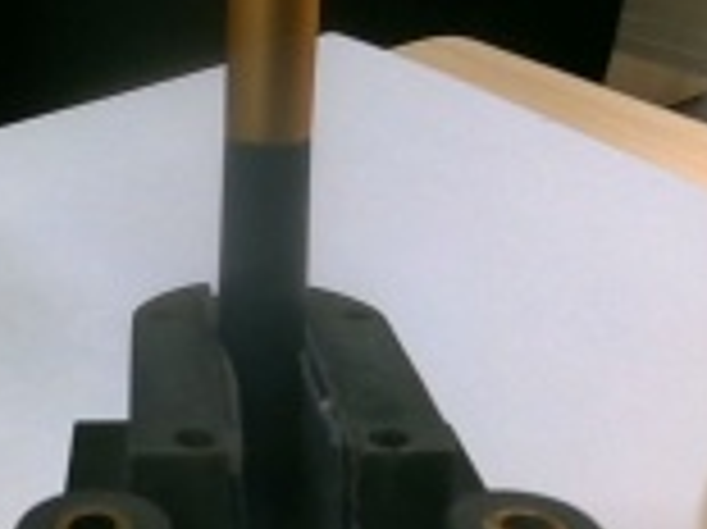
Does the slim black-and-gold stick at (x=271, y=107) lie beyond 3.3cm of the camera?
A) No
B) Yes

B

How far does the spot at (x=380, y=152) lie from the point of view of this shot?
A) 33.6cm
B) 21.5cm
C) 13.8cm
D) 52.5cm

D

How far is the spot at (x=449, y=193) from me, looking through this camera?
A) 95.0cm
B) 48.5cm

B

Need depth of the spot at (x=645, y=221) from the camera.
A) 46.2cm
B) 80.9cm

A

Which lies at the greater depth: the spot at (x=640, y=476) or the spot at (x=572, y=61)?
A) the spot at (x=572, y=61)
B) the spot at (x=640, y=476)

A

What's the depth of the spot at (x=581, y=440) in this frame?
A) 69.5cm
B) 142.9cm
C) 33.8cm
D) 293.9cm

C

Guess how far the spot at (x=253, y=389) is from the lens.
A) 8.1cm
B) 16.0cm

A

